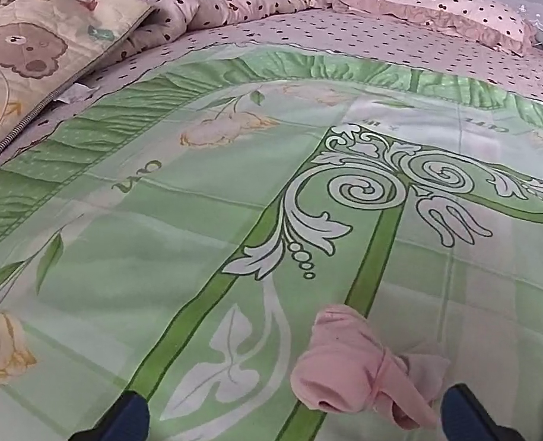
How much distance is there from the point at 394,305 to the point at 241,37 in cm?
84.2

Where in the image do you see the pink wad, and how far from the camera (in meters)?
(362,376), 0.140 meters

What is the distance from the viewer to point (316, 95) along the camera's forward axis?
1.649 feet

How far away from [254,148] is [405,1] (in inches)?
52.62

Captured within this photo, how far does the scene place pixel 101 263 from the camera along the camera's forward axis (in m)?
0.246

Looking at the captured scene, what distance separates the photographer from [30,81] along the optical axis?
0.517 m

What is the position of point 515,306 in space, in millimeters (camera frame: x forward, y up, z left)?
(203, -51, -166)

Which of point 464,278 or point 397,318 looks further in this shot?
point 464,278

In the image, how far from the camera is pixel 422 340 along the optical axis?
0.189 metres

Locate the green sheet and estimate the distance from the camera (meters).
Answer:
(152, 266), 0.242 meters

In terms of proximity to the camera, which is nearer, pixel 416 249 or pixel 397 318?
pixel 397 318

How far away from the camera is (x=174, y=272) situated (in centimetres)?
23.8

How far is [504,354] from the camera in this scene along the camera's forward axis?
0.175 m

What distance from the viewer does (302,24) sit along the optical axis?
1018 mm

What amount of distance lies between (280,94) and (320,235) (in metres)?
0.315

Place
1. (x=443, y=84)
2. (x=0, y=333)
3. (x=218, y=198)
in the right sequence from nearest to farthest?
(x=0, y=333)
(x=218, y=198)
(x=443, y=84)

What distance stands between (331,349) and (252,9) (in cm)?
130.0

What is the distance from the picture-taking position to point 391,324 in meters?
0.199

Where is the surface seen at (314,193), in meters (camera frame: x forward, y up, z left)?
(0.307, 0.023, -0.036)
